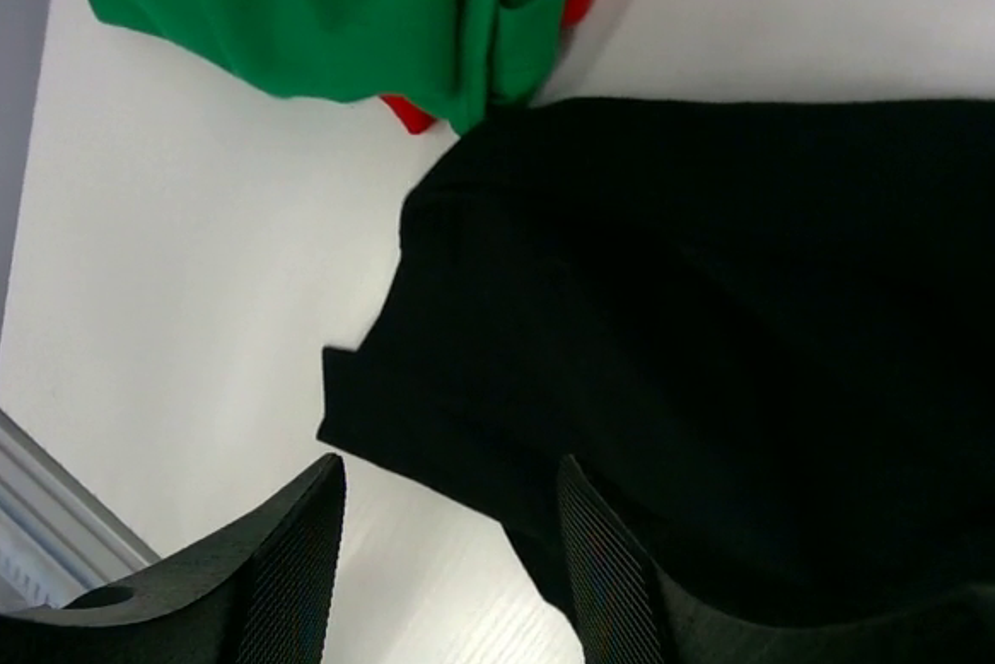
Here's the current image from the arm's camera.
**Taking x to grow rightward, would the offset dx = x_centre - x_object for the black cloth at (x=738, y=306) be negative or positive?**
negative

**If this photo were flipped left to right, which half would the part of the black cloth at (x=738, y=306) appear in, right or left?**
left

